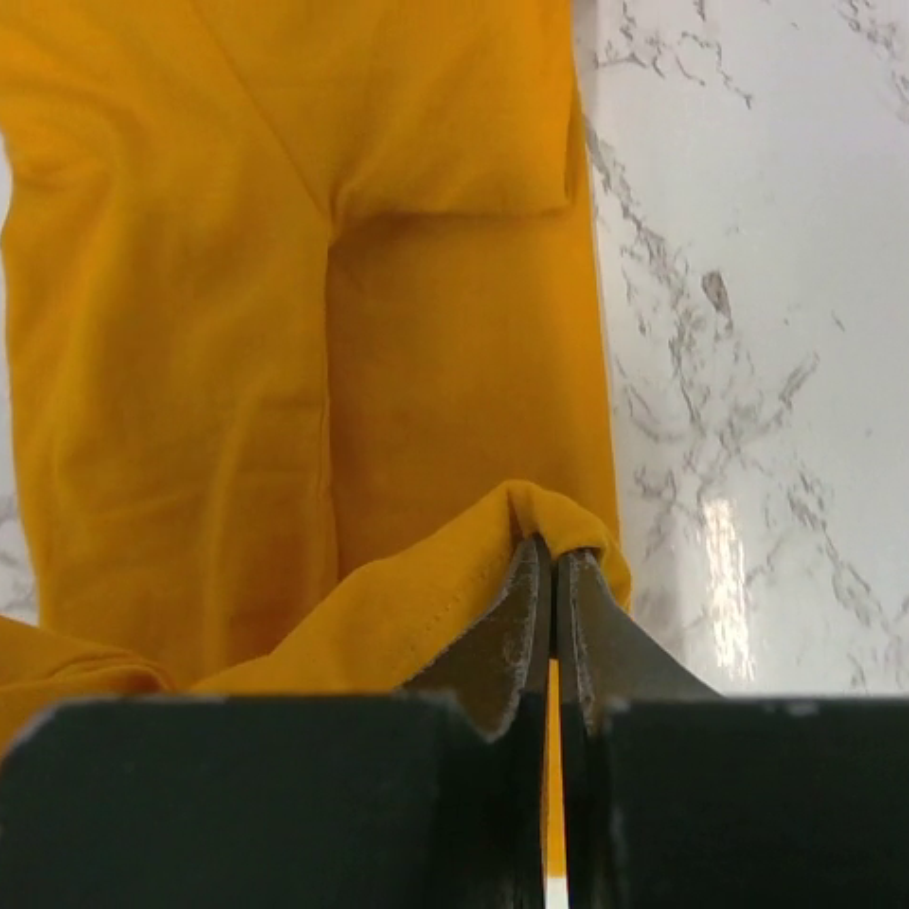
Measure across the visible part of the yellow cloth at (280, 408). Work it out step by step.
True size ≈ 19.3 cm
Edges: (14, 408), (606, 408)
Size in the image = 606 - 14 = 592 px
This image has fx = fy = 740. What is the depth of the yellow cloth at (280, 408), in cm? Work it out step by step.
Distance = focal length × true size / size in the image = 740 × 19.3 / 592 = 24.1 cm
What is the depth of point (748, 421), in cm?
24.3
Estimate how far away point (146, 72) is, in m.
0.218
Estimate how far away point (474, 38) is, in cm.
22.0
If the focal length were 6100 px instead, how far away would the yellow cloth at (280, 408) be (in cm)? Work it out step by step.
Distance = focal length × true size / size in the image = 6100 × 19.3 / 592 = 198.9 cm
